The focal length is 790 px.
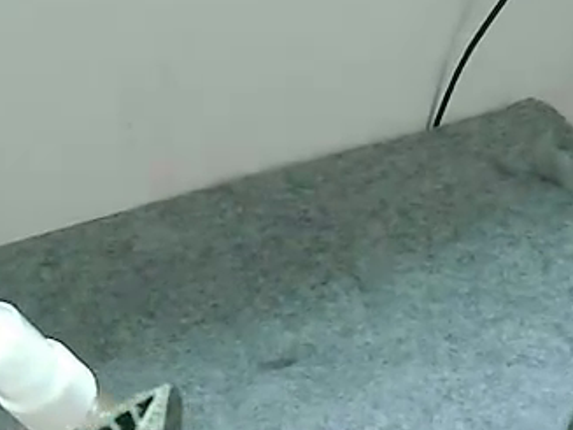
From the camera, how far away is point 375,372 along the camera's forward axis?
362 millimetres

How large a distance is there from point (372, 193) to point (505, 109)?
12.6 cm

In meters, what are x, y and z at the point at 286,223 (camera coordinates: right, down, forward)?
(0.000, 0.005, 0.435)

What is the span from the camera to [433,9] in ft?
1.447

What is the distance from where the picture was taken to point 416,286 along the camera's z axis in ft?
1.322

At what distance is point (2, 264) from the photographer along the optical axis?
0.404 meters

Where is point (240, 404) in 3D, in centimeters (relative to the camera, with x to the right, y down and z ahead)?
(-2.0, 8.4, 34.6)

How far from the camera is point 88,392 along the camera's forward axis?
21.0cm

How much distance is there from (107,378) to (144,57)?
0.500 ft

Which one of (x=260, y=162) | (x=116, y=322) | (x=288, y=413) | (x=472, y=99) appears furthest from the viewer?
(x=472, y=99)

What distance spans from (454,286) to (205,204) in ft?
0.470

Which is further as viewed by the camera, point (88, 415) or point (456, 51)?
point (456, 51)

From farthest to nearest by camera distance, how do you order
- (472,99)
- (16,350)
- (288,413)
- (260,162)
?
(472,99) > (260,162) > (288,413) > (16,350)

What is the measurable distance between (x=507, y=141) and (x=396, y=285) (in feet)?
0.478

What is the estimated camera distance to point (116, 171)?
417 millimetres

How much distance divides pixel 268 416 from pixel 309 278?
0.086 m

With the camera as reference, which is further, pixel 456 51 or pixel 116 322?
pixel 456 51

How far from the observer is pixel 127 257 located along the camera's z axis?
41.2 centimetres

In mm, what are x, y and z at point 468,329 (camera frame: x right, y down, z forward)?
(88, 55, 384)

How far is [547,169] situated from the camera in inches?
18.77

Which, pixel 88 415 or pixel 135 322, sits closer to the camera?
pixel 88 415

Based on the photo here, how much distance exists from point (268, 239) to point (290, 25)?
4.37 inches

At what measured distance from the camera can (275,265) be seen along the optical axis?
0.410m
